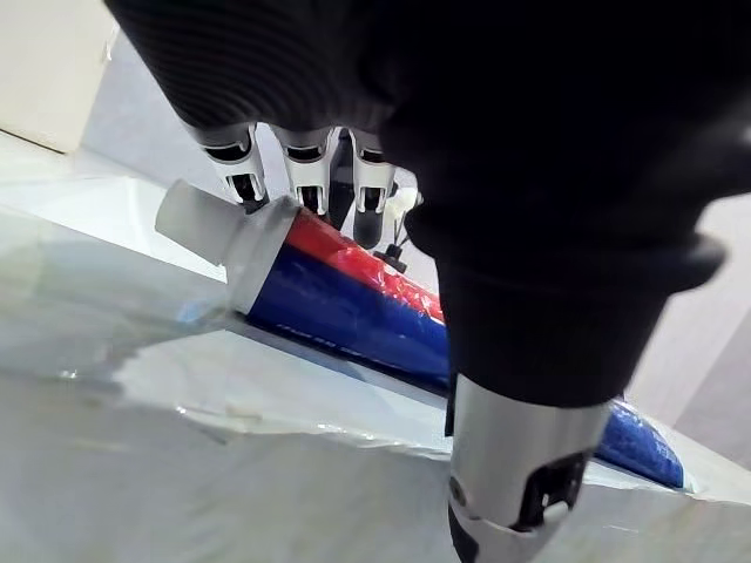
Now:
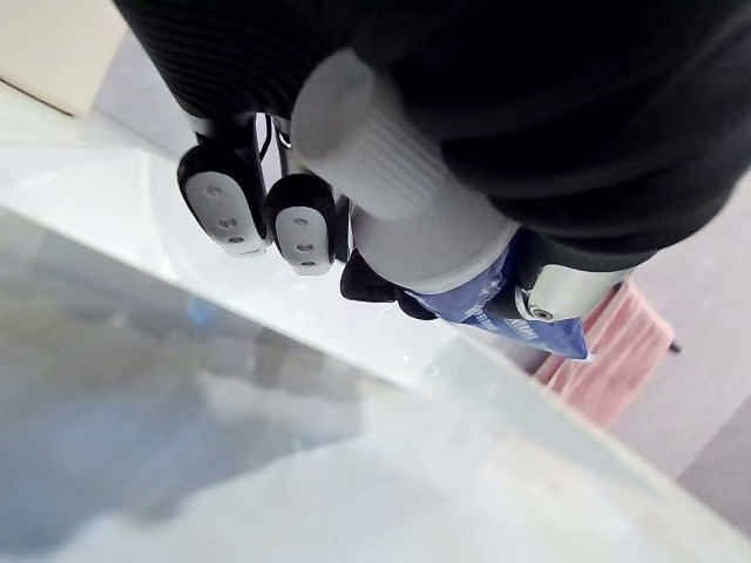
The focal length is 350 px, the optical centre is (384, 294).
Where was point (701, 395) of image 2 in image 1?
[681, 368]
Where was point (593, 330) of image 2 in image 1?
hidden
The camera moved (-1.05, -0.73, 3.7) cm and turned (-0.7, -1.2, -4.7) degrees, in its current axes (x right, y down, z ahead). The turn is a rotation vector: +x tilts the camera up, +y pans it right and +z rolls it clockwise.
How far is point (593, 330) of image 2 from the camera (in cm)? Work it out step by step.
Same point in image 1: hidden, so can't triangulate
Depth by eye ~ 70.8 cm
